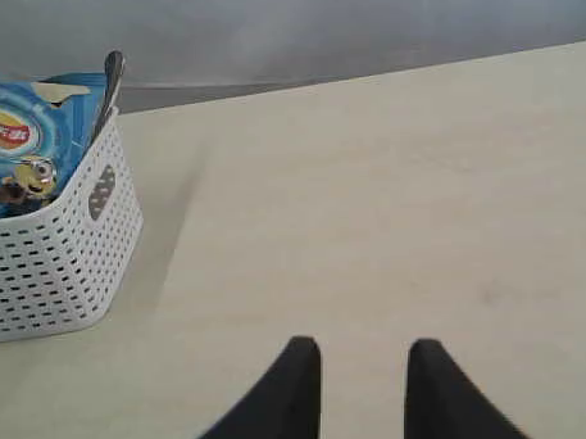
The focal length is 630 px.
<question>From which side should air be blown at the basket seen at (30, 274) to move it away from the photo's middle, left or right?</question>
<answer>Right</answer>
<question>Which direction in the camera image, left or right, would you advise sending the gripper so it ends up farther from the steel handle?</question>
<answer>Right</answer>
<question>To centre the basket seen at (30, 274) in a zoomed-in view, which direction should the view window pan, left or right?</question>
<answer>Left</answer>
